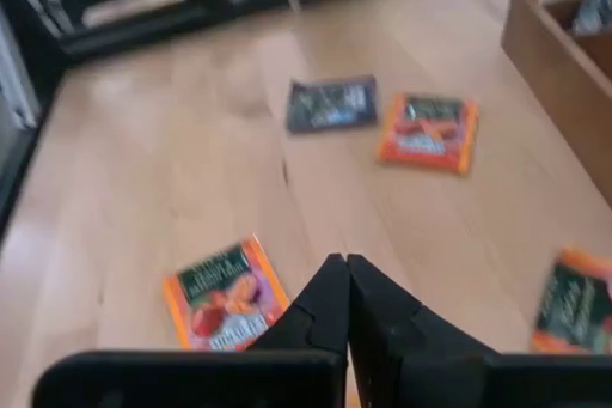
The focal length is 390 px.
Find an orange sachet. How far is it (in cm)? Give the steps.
Position in the image: (224, 291)
Opposite edges: (174, 327), (277, 277)
Apparent size = sqrt((277 - 174)^2 + (327 - 277)^2) = 114 px
Physical size: about 6.5 cm
Depth = focal length * physical size / apparent size = 390 * 6.5 / 114 = 22.2 cm
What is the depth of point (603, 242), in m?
0.215
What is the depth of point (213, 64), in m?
0.424
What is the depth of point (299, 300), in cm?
7.8
